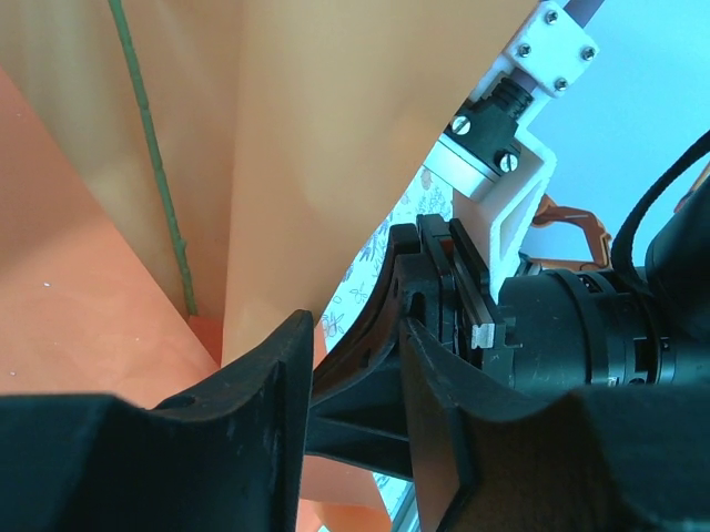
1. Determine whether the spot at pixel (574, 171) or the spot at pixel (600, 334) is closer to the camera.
spot at pixel (600, 334)
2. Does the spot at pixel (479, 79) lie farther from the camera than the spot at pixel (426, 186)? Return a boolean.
false
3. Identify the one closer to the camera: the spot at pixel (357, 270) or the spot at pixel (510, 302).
spot at pixel (510, 302)
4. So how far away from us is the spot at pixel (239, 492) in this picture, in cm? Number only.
6.3
